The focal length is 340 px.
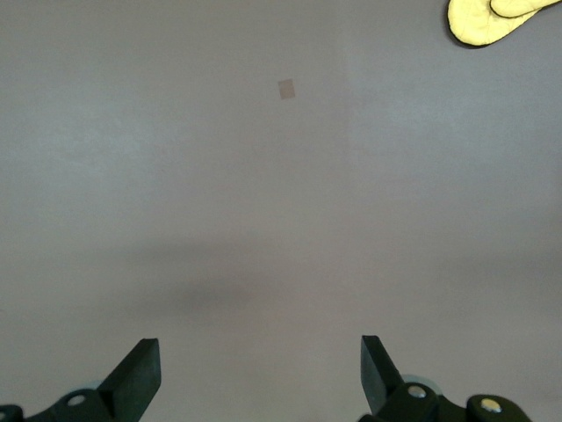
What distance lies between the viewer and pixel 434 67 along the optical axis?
53.7 centimetres

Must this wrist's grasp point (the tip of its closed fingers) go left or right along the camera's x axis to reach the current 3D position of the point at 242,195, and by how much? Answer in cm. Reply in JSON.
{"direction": "left", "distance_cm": 6.0}

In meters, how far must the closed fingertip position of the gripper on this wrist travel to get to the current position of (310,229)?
0.424

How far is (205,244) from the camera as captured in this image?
1.967 feet

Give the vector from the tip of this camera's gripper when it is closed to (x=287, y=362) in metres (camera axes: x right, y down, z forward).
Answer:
(0.017, 0.207, 0.454)

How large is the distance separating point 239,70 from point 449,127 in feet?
1.161

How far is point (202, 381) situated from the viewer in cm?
63.5

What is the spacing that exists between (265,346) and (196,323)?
13.3 cm

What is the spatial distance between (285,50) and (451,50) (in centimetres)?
26.2

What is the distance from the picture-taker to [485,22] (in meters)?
0.514

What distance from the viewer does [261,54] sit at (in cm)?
55.3

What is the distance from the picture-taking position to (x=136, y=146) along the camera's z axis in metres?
0.586

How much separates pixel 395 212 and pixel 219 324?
14.51 inches

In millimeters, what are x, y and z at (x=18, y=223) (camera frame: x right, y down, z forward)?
(-488, 16, 619)

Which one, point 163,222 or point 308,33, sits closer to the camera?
point 308,33

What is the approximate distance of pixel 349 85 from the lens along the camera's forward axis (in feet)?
1.803

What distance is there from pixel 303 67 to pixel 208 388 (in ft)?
1.959

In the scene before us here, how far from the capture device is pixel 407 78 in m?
0.542

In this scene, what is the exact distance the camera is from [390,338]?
59.9 centimetres

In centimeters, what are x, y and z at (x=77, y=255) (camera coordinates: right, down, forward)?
(-37.8, 7.4, 62.0)

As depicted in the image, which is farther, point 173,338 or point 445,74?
point 173,338

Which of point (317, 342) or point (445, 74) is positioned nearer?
point (445, 74)

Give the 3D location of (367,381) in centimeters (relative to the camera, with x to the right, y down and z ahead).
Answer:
(3.3, 6.6, 13.5)

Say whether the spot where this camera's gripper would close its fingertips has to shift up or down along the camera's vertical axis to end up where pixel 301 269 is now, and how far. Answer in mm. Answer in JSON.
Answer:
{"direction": "down", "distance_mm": 33}

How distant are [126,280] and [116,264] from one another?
3.4cm
